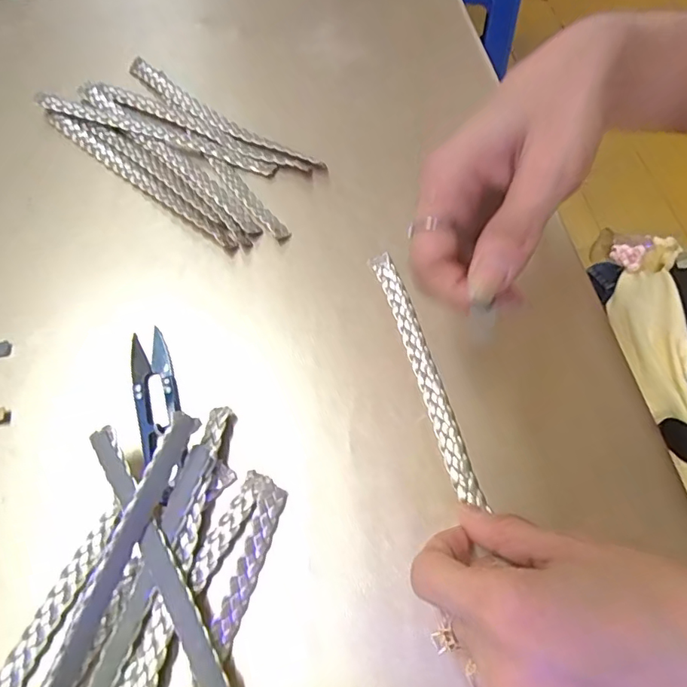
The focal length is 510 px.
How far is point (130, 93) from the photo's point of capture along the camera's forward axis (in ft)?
1.273

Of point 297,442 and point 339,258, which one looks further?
point 339,258

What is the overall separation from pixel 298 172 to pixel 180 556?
24.9 centimetres

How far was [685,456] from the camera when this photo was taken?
0.290 metres

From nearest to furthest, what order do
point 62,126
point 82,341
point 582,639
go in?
point 582,639, point 82,341, point 62,126

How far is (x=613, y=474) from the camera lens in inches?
10.48

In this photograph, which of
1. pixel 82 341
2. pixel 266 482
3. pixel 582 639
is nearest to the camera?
pixel 582 639

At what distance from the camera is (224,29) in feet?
1.401

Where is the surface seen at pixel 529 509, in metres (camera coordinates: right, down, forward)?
(0.093, 0.083, 0.256)

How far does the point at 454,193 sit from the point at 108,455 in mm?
200

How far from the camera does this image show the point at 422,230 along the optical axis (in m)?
0.215

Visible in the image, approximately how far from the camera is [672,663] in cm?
15.6

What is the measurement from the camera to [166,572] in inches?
9.15

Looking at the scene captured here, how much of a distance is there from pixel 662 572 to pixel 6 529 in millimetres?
293

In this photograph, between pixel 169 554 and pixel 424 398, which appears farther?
pixel 424 398

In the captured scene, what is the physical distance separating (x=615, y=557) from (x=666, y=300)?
0.694 ft

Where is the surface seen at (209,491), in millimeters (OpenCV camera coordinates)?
(-67, 75, 259)

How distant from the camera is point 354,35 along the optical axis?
430mm

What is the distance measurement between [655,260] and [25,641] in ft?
1.427

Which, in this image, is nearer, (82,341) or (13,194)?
(82,341)

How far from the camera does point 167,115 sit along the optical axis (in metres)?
0.375

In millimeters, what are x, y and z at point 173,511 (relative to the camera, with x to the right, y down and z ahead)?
(-81, 80, 244)

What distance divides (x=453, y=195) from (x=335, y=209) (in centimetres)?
14.3
